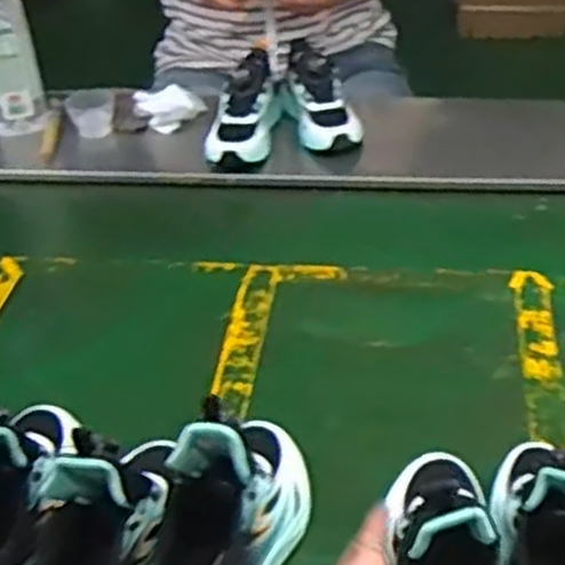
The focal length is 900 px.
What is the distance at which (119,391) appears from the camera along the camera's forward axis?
982 mm

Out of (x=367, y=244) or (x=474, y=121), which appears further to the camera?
(x=474, y=121)

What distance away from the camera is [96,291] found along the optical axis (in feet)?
3.226

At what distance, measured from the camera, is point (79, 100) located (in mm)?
1270

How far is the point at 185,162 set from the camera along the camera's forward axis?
127.0 centimetres

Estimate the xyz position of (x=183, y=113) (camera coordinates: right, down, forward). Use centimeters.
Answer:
(-13.4, -22.9, 124.6)

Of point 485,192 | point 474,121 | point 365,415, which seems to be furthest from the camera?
point 474,121

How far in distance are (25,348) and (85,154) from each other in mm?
414

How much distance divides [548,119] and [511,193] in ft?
1.658

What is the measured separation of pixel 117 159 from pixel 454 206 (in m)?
0.473

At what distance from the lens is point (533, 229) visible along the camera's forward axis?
1.122 meters

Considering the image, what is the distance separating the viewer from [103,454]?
2.092 ft

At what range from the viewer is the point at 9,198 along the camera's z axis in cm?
117.4

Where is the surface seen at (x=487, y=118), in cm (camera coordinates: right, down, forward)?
(35.5, -28.4, 156.0)

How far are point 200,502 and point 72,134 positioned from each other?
0.726 m

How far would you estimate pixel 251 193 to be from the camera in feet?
3.976

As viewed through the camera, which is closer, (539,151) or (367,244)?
(367,244)

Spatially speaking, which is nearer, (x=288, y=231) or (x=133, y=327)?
(x=133, y=327)

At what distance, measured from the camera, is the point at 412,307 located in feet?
3.167

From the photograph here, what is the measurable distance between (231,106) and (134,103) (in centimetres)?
16.4

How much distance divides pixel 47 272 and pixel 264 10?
64.8 centimetres

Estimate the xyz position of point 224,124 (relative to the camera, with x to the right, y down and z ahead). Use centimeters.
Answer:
(-7.4, -20.3, 117.2)

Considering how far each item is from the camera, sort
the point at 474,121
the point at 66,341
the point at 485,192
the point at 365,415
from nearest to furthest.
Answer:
1. the point at 365,415
2. the point at 66,341
3. the point at 485,192
4. the point at 474,121
